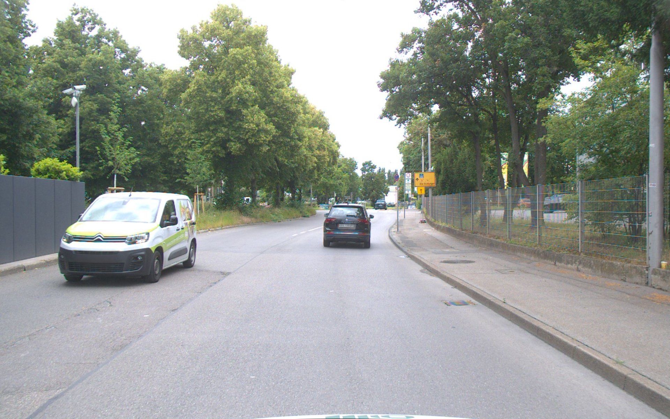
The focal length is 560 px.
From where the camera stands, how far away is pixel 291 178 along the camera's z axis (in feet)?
215

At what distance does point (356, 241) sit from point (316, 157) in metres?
43.4

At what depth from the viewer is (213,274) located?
12.9m

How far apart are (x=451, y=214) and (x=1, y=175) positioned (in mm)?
20484

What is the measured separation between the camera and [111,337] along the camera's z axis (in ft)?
21.6

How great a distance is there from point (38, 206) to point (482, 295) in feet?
35.4

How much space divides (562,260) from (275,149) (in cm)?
3398

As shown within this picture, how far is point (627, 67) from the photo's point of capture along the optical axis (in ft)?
42.3

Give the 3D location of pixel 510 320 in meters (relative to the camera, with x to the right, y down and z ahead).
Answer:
(2.37, 1.51, 7.87)

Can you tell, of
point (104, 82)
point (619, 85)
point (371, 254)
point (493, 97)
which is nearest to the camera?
point (619, 85)

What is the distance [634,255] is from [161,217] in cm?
1011

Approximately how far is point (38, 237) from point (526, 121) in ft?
58.9

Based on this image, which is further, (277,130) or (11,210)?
(277,130)

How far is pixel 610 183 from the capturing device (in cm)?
1169

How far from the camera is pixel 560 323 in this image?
680 cm

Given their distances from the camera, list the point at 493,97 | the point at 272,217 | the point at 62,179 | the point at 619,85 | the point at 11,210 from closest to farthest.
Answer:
the point at 619,85 < the point at 11,210 < the point at 62,179 < the point at 493,97 < the point at 272,217

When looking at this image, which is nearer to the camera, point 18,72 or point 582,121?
point 582,121

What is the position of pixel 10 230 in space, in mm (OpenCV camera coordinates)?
(-7365, 528, 12584)

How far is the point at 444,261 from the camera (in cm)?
1496

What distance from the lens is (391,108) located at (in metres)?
23.1

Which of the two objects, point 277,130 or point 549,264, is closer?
point 549,264

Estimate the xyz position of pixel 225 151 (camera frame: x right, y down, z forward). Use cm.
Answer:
(-804, -363, 3933)

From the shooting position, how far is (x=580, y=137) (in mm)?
12697
